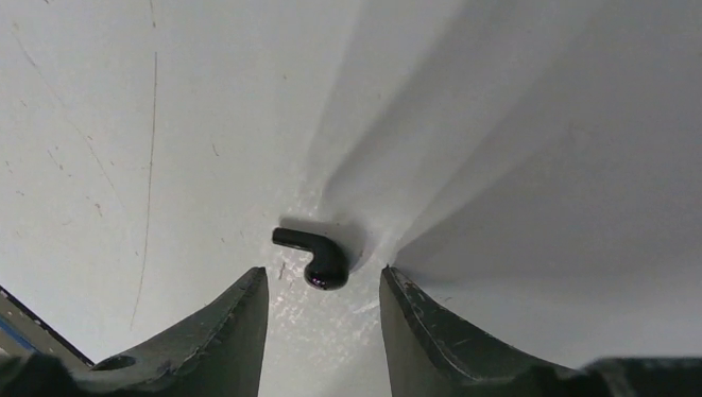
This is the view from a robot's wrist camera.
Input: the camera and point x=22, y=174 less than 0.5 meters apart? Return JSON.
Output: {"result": true}
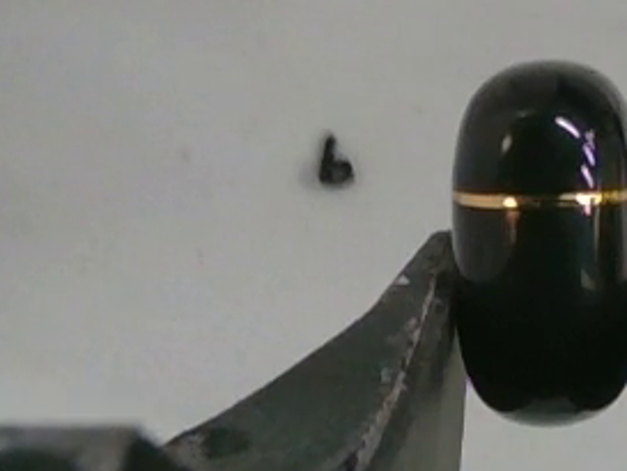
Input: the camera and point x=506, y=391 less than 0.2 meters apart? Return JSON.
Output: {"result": true}
